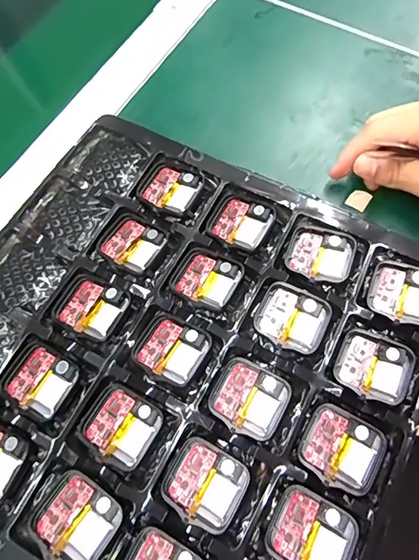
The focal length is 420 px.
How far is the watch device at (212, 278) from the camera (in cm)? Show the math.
Edge pixels: (185, 267), (233, 293)
Physical span ≈ 3.5 cm
Span in the image = √((233 - 185)² + (293 - 267)²) = 55 px
Depth = focal length · physical span / span in the image = 420 · 3.5 / 55 = 26.7 cm
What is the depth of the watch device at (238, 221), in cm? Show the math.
Edge pixels: (256, 202), (232, 245)
Physical span ≈ 3.3 cm
Span in the image = √((256 - 232)² + (245 - 202)²) = 49 px
Depth = focal length · physical span / span in the image = 420 · 3.3 / 49 = 28.3 cm
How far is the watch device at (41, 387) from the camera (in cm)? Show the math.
Edge pixels: (59, 357), (22, 410)
Physical span ≈ 3.8 cm
Span in the image = √((59 - 22)² + (410 - 357)²) = 65 px
Depth = focal length · physical span / span in the image = 420 · 3.8 / 65 = 24.6 cm
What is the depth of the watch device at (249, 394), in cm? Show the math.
Edge pixels: (217, 382), (282, 417)
Physical span ≈ 4.3 cm
Span in the image = √((282 - 217)² + (417 - 382)²) = 74 px
Depth = focal length · physical span / span in the image = 420 · 4.3 / 74 = 24.4 cm
